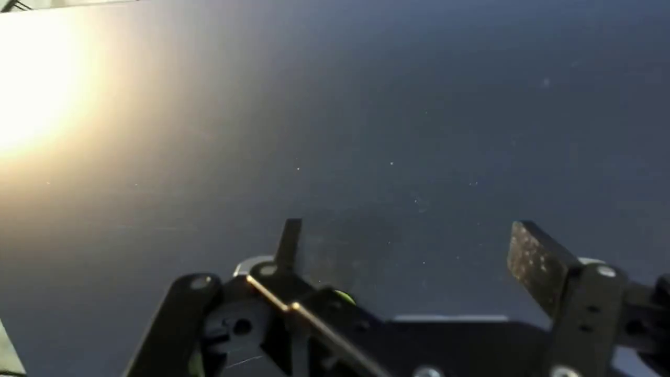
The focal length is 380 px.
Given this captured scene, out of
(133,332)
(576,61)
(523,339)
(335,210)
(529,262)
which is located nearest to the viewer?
(523,339)

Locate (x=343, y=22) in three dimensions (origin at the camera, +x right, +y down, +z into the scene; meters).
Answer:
(0.007, -0.188, 0.430)

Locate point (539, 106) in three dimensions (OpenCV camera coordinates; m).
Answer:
(0.231, -0.096, 0.437)

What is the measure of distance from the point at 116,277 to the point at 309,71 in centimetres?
45.0

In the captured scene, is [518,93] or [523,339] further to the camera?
[518,93]

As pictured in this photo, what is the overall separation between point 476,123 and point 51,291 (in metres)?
0.711

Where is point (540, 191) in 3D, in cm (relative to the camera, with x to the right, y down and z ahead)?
(25.0, 0.1, 47.2)

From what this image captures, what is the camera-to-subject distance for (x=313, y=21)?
433mm

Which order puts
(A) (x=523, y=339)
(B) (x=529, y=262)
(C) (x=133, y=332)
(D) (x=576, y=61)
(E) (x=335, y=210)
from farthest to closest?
(C) (x=133, y=332) > (E) (x=335, y=210) > (D) (x=576, y=61) > (B) (x=529, y=262) > (A) (x=523, y=339)

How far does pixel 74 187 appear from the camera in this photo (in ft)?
1.830

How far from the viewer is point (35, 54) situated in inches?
19.28

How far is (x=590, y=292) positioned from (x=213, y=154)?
475 millimetres

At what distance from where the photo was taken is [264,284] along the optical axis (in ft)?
0.358

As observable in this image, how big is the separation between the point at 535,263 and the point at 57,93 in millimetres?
593

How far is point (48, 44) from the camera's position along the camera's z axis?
0.482m

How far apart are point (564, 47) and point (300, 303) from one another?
1.460 feet

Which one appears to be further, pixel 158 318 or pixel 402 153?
pixel 402 153

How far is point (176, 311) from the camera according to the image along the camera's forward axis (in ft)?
0.315

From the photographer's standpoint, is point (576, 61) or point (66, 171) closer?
point (576, 61)

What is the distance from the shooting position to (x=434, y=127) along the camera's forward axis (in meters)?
0.460

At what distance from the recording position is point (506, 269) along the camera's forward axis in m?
0.519

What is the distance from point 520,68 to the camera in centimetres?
42.5

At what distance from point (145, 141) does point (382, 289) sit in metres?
0.386
